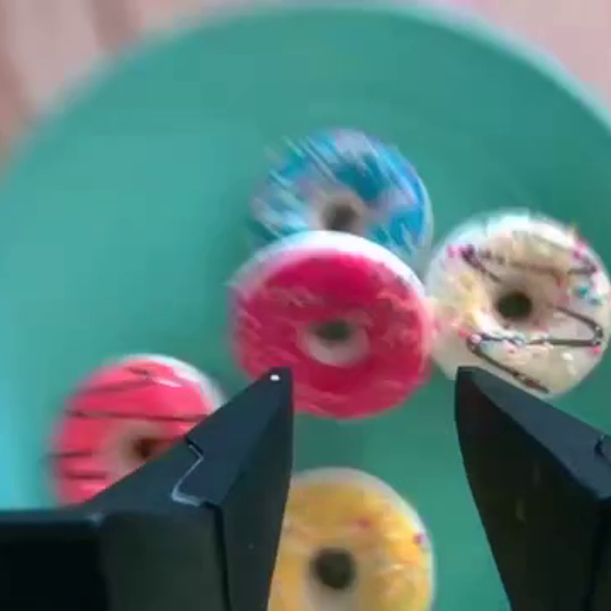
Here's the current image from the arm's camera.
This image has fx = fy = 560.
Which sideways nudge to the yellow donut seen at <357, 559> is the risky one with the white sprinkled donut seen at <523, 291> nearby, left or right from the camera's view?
right
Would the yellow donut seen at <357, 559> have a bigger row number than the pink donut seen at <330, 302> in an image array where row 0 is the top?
yes
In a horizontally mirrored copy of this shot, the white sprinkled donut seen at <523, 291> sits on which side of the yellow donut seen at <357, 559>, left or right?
left
